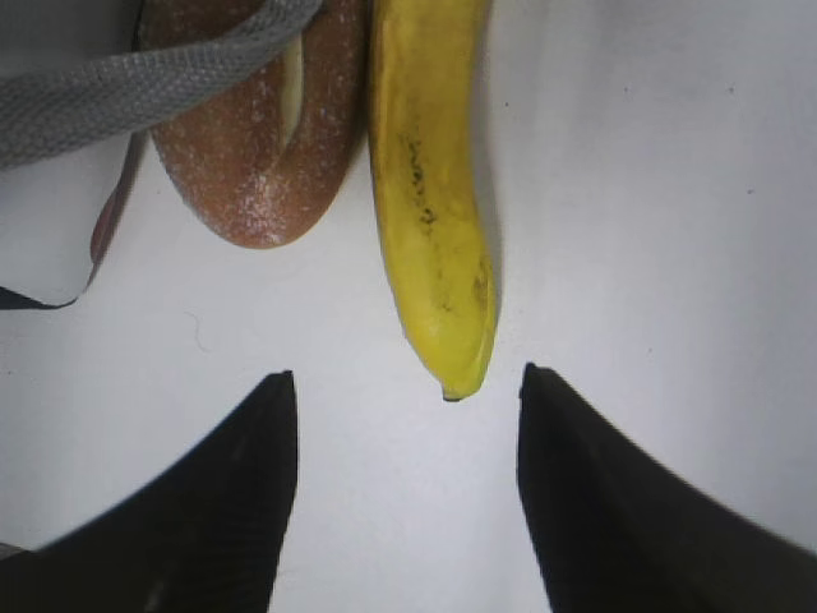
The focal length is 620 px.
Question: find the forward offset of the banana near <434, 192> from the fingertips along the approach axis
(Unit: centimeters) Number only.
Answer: 9.3

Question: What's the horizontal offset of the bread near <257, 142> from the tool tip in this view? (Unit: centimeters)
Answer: left by 4.2

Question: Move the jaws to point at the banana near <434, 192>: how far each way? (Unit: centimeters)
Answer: right by 1.1, then up by 1.7

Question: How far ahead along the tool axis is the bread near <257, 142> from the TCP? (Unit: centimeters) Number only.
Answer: 8.7

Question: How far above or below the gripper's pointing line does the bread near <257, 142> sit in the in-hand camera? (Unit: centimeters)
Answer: up by 3.5

